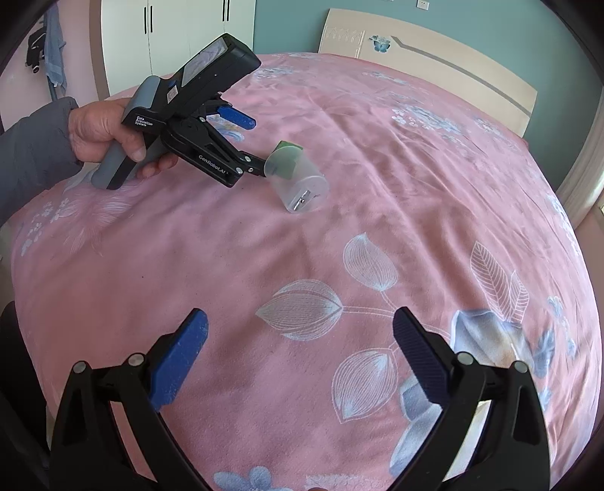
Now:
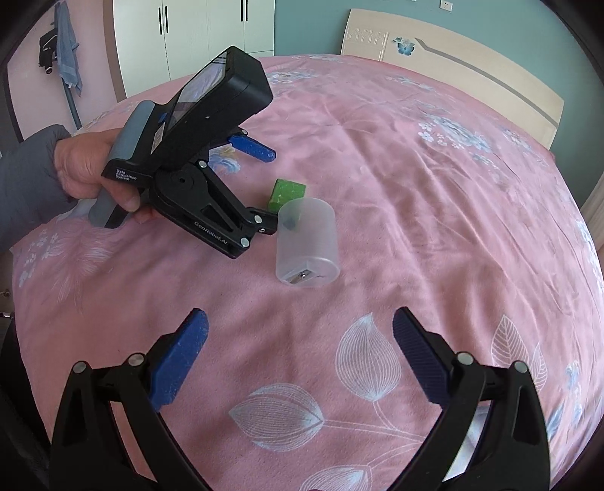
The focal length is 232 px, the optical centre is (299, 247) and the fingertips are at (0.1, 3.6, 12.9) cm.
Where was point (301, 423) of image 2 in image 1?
[324, 311]
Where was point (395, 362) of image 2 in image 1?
[390, 265]
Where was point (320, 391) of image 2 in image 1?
[336, 282]
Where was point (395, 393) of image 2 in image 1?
[397, 287]
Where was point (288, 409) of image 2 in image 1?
[311, 301]
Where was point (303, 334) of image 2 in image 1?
[314, 243]
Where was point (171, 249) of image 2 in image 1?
[191, 195]
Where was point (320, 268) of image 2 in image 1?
[316, 186]
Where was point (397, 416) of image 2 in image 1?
[403, 305]
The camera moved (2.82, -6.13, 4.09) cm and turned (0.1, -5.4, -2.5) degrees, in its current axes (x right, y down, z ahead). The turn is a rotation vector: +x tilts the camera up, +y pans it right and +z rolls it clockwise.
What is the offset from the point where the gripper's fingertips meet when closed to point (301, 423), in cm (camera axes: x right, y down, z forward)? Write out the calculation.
Same point in image 1: (324, 311)
Lens distortion: too large to triangulate
Estimated depth ~ 11.1 cm
Right of the camera ~ 0.1 cm
Down from the camera ~ 10.7 cm
From the fingertips = (right, down, depth) - fingertips = (0.1, 10.7, 11.1) - (0.1, 3.6, 12.9) = (0.0, 7.1, -1.8) cm
Between the fingers? no
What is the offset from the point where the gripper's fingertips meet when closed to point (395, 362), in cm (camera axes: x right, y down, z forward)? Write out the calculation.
Same point in image 1: (390, 265)
Lens distortion: too large to triangulate
Estimated depth ~ 13.7 cm
Right of the camera ~ 6.6 cm
Down from the camera ~ 8.0 cm
From the fingertips = (right, down, depth) - fingertips = (6.6, 8.0, 13.7) - (0.1, 3.6, 12.9) = (6.5, 4.4, 0.8) cm
Between the fingers? no
